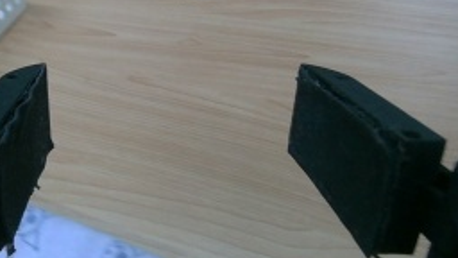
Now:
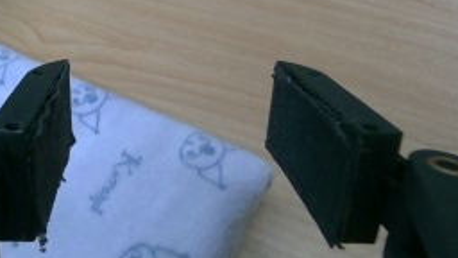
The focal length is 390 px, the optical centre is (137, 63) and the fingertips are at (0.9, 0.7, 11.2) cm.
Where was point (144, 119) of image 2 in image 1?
[73, 233]
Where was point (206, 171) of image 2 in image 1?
out of view
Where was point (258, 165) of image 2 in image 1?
out of view
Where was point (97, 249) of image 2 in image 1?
out of view
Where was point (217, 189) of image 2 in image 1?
out of view
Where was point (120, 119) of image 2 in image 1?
[55, 235]
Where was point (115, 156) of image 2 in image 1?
out of view
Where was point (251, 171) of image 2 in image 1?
out of view
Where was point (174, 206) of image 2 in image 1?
out of view
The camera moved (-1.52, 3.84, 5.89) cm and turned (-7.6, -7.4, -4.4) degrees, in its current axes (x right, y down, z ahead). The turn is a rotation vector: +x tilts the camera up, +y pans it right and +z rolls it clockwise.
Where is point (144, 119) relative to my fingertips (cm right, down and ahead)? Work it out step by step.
In image 1: (73, 233)
Lens distortion: small
Corrected for the turn = (73, 233) rotated by (7.6, 7.4, 4.4) degrees = (116, 169)
Disparity in y = 169 - 119 = 50 px
Pixels from centre = 169 - 63 = 106 px
Depth = (focal length * move down - pixels from centre * move ahead) / disparity = (390 * 3.84 - 106 * 5.89) / 50 = (1497.6 - 624.34) / 50 = 873.26 / 50 = 17.5 cm
Right of the camera = (x - centre x) * depth / focal length = (144 - 137) * 17.5 / 390 = 0.3 cm
Down from the camera = (y - centre y) * depth / focal length = (119 - 63) * 17.5 / 390 = 2.5 cm
Offset = (right, down, depth) - fingertips = (0.3, 2.5, 17.5) - (0.9, 0.7, 11.2) = (-0.6, 1.8, 6.3) cm
Between the fingers? no
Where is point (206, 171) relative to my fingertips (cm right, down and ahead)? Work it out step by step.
In image 1: out of view, so can't triangulate
Estimated depth: about 14.5 cm
Right of the camera = (x - centre x) * depth / focal length = (206 - 137) * 14.5 / 390 = 2.6 cm
Down from the camera = (y - centre y) * depth / focal length = (171 - 63) * 14.5 / 390 = 4.0 cm
Offset = (right, down, depth) - fingertips = (2.6, 4.0, 14.5) - (0.9, 0.7, 11.2) = (1.7, 3.3, 3.3) cm
Between the fingers? no
